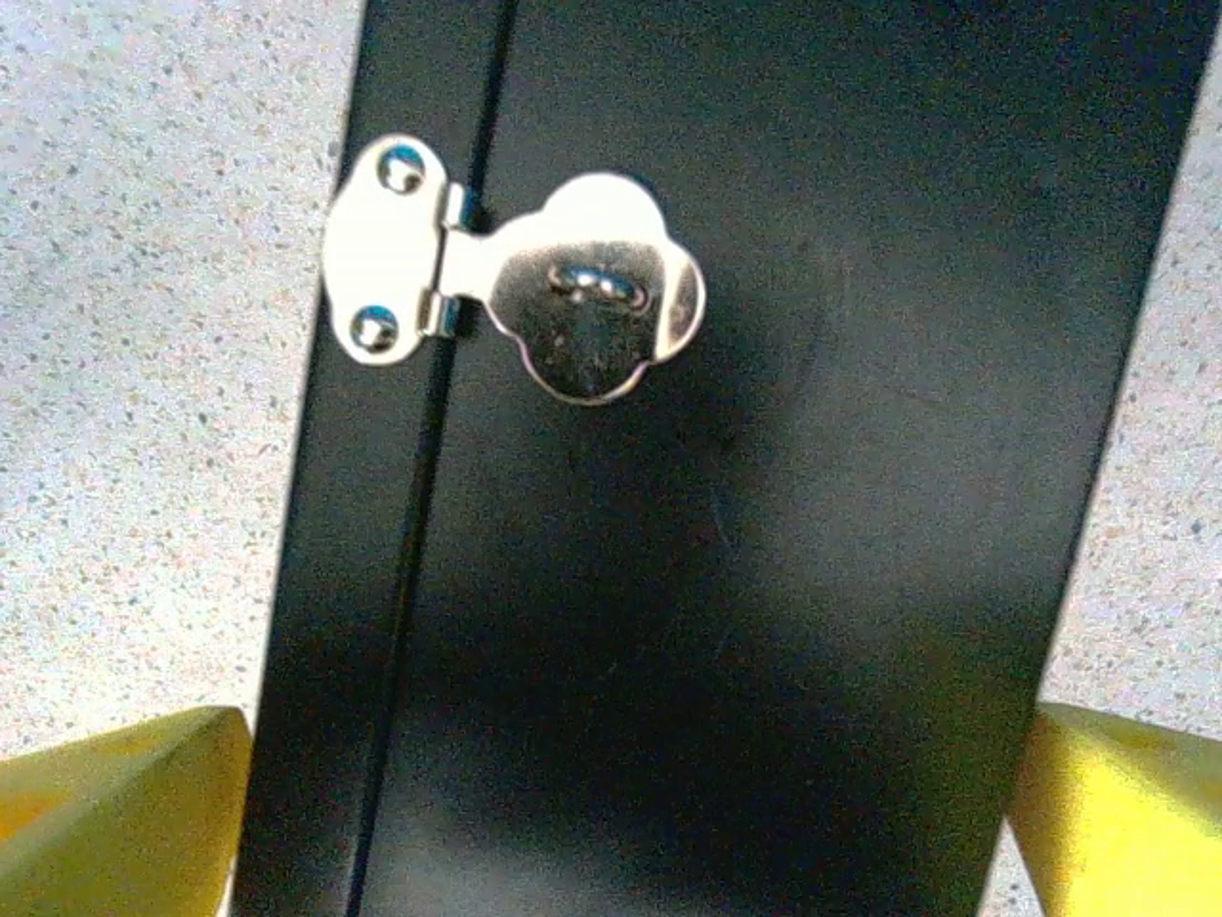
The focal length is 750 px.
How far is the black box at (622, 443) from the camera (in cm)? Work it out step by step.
Physical span ≈ 8.3 cm
Opposite edges: (304, 397), (1084, 510)
Apparent span = √((1084 − 304)² + (510 − 397)²) = 788 px
Distance = focal length × physical span / apparent span = 750 × 8.3 / 788 = 7.9 cm
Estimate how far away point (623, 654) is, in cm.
8.1
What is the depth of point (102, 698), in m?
0.28
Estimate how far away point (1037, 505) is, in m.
0.08
